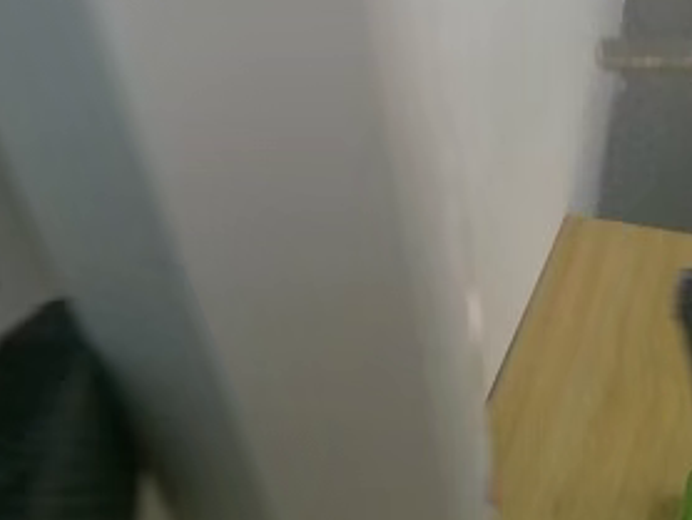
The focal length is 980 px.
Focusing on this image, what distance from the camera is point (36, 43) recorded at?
0.065m

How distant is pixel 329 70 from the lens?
6.5 cm

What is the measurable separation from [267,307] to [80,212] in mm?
15

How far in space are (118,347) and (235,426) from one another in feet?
0.038

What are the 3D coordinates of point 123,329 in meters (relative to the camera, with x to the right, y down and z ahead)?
(-0.017, 0.005, 0.075)

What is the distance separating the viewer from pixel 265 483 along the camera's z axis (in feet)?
0.271

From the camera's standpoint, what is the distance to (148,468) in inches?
3.28

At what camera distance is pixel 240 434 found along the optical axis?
0.079 m

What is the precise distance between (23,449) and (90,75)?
26 millimetres

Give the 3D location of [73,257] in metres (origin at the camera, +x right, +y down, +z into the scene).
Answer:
(-0.021, 0.000, 0.073)

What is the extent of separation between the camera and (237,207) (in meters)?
0.069

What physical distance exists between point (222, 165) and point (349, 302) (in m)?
0.015

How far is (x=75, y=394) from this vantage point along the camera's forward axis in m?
0.066

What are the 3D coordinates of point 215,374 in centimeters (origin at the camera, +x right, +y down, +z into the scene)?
(-1.0, 0.9, 7.6)

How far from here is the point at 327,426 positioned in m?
0.080

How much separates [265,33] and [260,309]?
2.1 cm

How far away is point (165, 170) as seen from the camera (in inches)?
2.64
